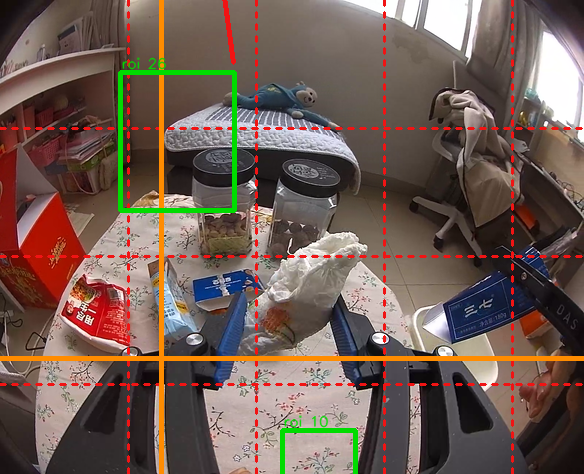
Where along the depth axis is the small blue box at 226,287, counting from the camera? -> 12.0 inches
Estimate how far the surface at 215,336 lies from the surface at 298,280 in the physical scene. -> 1.9 inches
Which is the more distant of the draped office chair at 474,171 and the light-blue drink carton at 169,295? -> the draped office chair
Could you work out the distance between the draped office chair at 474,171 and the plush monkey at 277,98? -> 34.1 inches
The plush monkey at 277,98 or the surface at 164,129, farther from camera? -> the surface at 164,129
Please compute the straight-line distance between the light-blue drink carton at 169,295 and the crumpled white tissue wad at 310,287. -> 8.6 inches
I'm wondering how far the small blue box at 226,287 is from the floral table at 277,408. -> 7.0 inches
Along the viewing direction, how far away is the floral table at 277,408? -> 8.7 inches
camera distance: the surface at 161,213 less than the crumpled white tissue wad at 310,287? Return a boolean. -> false
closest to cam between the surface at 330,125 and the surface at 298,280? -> the surface at 298,280
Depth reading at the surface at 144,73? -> 29.7 inches
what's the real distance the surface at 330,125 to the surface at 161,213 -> 23.4 inches
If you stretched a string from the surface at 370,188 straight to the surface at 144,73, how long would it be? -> 58.9 inches
